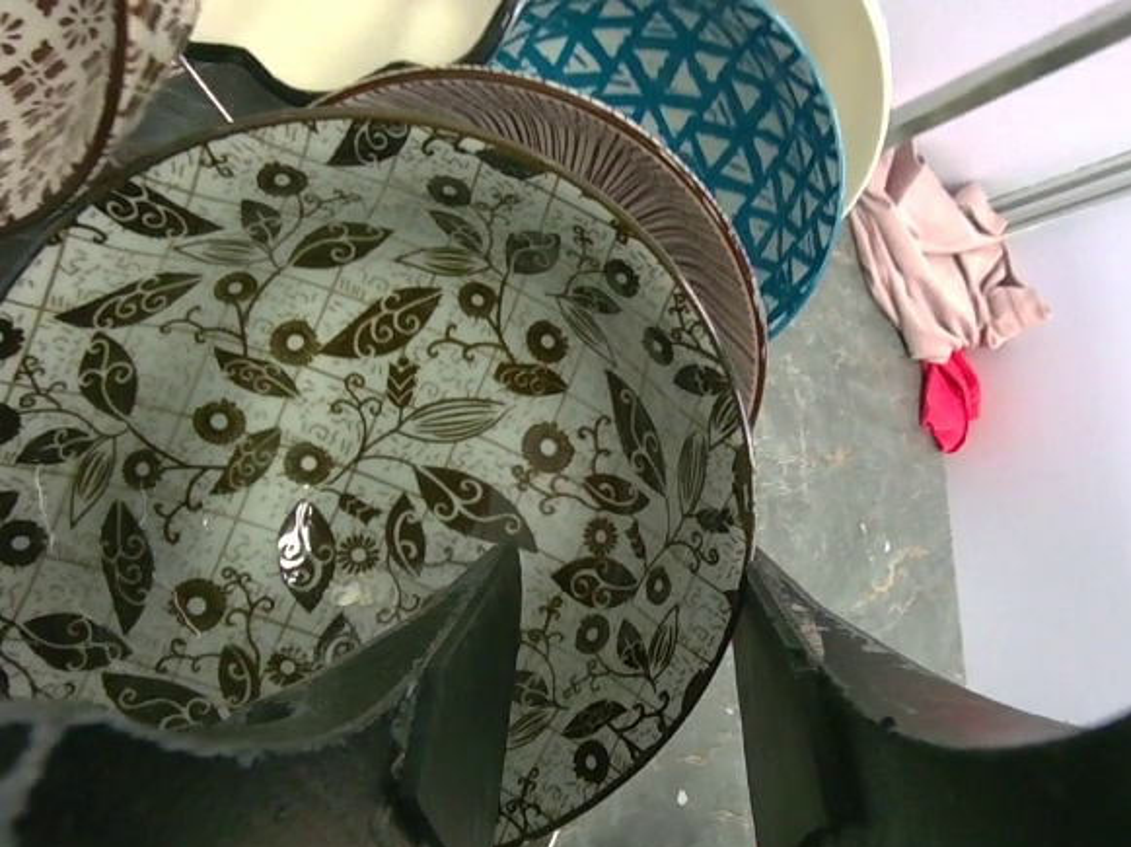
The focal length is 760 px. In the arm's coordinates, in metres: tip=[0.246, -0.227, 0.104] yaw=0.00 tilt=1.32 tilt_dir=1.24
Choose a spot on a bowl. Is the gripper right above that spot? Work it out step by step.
Bowl: pixel (326, 355)
Where the gripper would land: (621, 563)
Gap right in the image ~ -0.040 m
Gap up in the image ~ 0.044 m
Image right, in the arm's axes = (cos(yaw), sin(yaw)) = (cos(0.00), sin(0.00)) = (1.000, 0.000)
Image up, in the arm's axes = (-sin(yaw), cos(yaw)) = (0.000, 1.000)
Move = gap right * image right + gap up * image up = -0.040 * (1.000, 0.000) + 0.044 * (0.000, 1.000) = (-0.040, 0.044) m
New position = tip + move = (0.246, -0.227) + (-0.040, 0.044) = (0.206, -0.183) m
Length of the move = sqrt((-0.040)**2 + 0.044**2) = 0.059 m
Lined up (within 0.02 m)? 0.059 >= 0.02, so no
